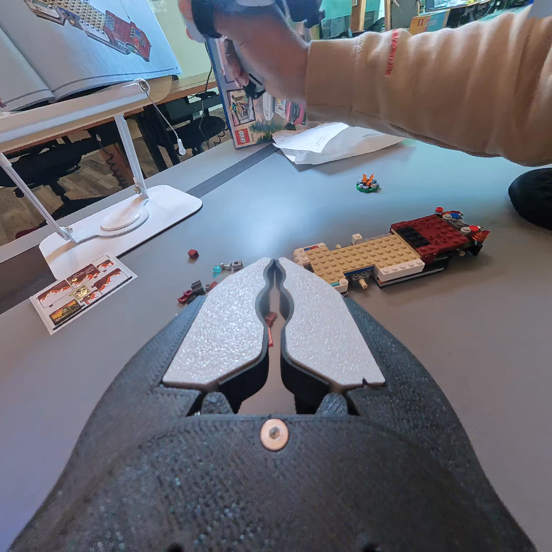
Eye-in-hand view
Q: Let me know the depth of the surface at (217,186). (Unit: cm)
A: 43
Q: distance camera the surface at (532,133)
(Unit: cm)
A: 23
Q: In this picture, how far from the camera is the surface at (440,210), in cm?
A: 29
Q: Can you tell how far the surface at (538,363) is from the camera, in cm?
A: 16
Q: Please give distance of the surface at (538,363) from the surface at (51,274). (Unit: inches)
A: 20
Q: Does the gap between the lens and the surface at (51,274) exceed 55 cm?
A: No
